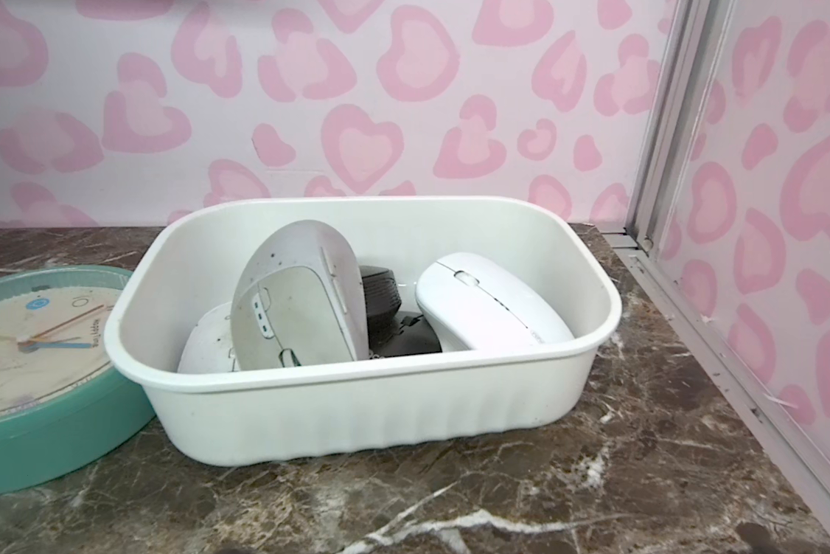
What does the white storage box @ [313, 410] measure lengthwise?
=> around 24.0 cm
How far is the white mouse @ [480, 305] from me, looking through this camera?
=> around 27.6 cm
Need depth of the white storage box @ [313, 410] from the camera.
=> around 21.9 cm
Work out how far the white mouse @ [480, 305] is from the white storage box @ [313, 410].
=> around 10.1 cm
